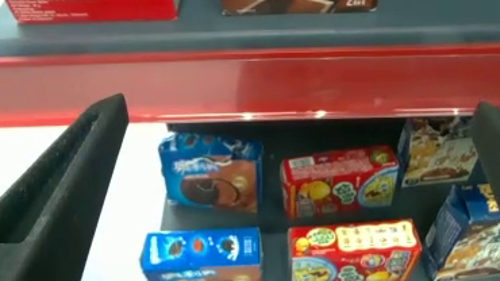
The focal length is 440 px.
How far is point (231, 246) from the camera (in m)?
0.499
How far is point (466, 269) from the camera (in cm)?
51.7
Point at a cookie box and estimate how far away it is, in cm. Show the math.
Pixel: (349, 254)
Opposite edges: (292, 258), (420, 250)
Span in the image = sqrt((420 - 292)**2 + (258 - 250)**2) = 128 px
Real span ~ 14.6 cm
Distance from the camera = focal length * real span / span in the image = 440 * 14.6 / 128 = 50.2 cm
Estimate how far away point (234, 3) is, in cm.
25.3
